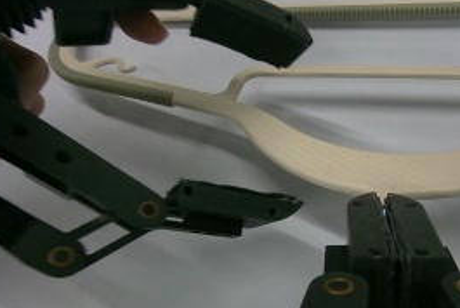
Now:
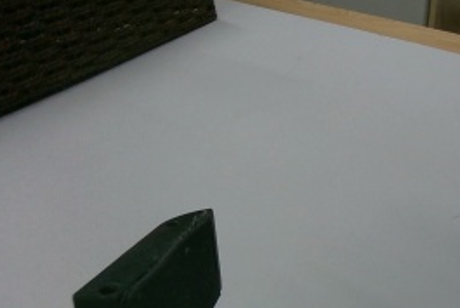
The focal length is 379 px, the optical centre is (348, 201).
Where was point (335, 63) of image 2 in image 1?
out of view
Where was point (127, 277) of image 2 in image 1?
on the gripper
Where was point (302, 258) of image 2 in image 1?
[417, 138]
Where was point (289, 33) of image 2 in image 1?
out of view
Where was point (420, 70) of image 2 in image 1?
out of view
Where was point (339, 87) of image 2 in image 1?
out of view
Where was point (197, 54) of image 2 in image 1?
out of view
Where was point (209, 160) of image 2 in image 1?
hidden
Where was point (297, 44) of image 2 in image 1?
out of view
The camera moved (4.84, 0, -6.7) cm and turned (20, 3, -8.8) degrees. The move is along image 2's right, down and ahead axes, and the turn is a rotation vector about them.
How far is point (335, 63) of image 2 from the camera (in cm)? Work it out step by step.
In image 1: out of view, so can't triangulate
Depth ~ 40.3 cm
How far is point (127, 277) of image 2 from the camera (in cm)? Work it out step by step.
In image 1: it moves with the camera, so can't triangulate
Depth ~ 6.7 cm
